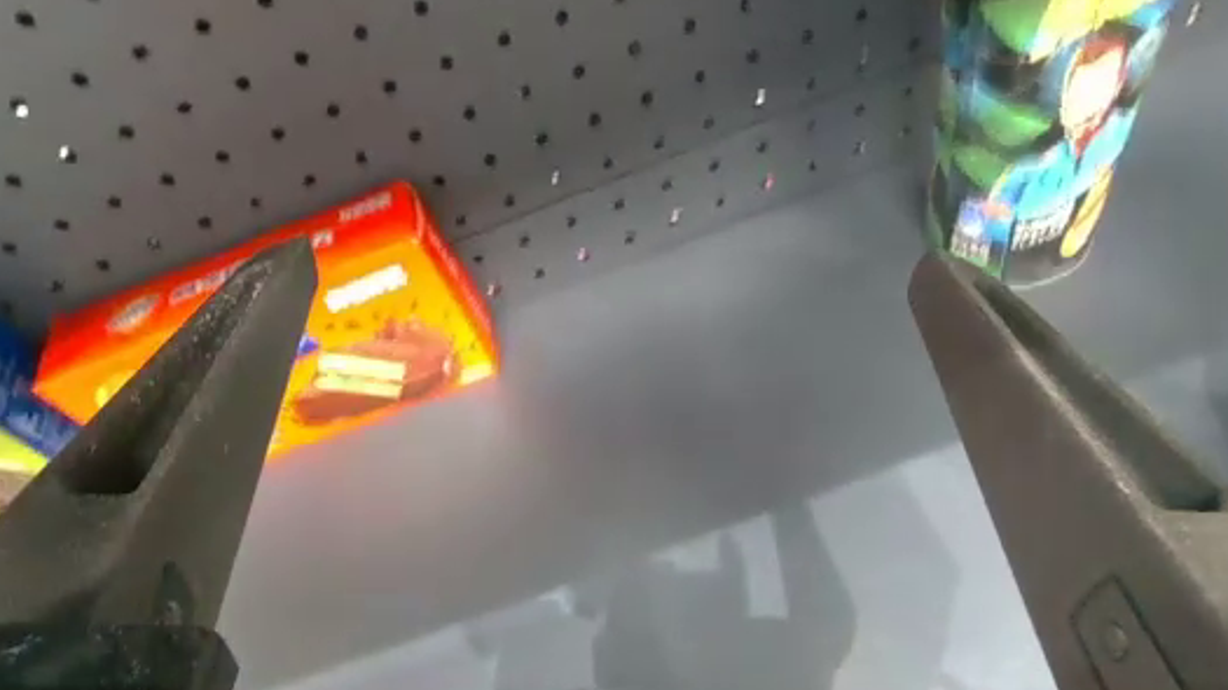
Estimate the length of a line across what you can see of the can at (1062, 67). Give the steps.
Real size ~ 7.4 cm
Edges: (945, 28), (1140, 93)
Apparent size = sqrt((1140 - 945)**2 + (93 - 28)**2) = 206 px
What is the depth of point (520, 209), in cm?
36.6
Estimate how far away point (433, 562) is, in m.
0.325
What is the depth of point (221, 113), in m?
0.298
